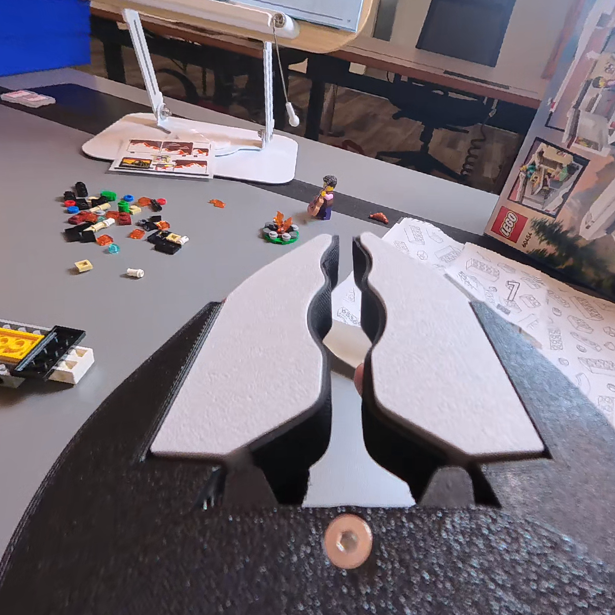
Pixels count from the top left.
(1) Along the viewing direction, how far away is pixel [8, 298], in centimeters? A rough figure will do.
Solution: 27 cm
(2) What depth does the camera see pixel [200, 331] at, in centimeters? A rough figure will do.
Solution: 9 cm
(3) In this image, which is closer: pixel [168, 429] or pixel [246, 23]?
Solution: Pixel [168, 429]
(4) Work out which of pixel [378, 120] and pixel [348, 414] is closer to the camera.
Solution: Pixel [348, 414]
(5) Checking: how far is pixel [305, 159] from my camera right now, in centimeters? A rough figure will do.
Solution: 51 cm
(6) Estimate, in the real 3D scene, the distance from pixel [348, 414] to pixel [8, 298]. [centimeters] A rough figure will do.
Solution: 22 cm
